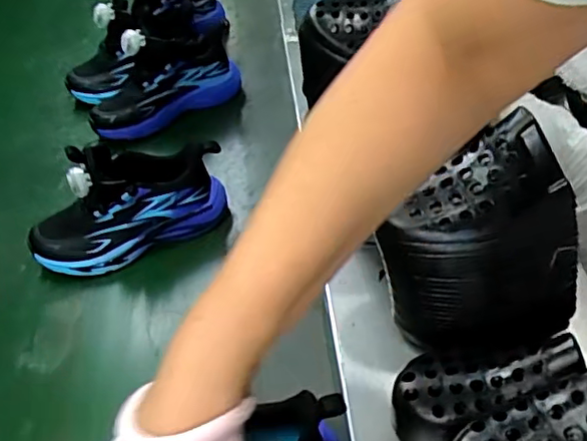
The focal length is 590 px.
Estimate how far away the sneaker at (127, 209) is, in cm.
62.8
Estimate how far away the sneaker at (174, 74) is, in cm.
80.7
